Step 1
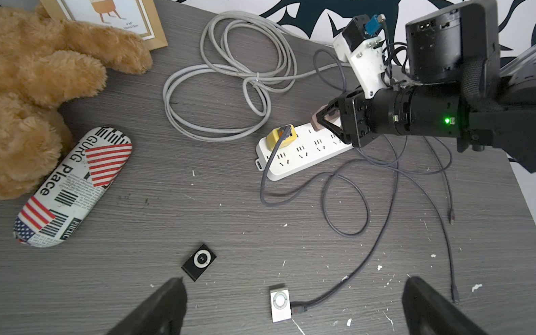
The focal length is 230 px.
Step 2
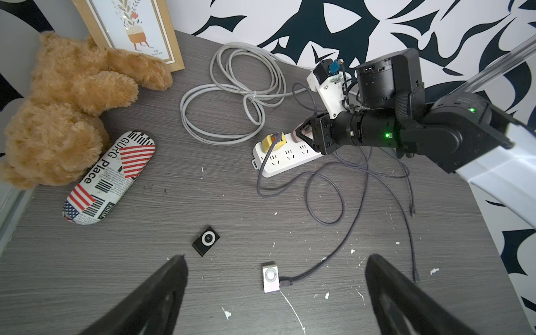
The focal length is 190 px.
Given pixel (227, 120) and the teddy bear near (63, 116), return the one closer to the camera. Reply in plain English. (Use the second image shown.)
Measured from the camera, the closer of pixel (227, 120) and the teddy bear near (63, 116) is the teddy bear near (63, 116).
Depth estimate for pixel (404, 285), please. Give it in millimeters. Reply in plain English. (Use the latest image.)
Pixel (404, 285) sits 67mm from the camera.
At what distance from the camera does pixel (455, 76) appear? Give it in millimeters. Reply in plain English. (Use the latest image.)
The z-distance from the camera to pixel (455, 76) is 700mm.
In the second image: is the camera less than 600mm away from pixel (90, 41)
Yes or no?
yes
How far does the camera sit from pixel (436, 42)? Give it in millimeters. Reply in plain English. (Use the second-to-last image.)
The depth of pixel (436, 42) is 188mm.
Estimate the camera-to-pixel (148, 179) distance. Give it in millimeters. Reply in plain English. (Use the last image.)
The camera sees pixel (148, 179) at a depth of 349mm.
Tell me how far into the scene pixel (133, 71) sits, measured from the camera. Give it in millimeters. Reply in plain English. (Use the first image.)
In camera coordinates, pixel (133, 71) has a depth of 406mm.
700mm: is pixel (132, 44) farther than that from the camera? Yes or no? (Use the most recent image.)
no
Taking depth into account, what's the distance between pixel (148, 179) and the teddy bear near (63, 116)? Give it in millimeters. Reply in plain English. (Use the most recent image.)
The estimated distance from the teddy bear near (63, 116) to pixel (148, 179) is 141mm.
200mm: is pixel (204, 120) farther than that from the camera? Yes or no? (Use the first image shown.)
yes
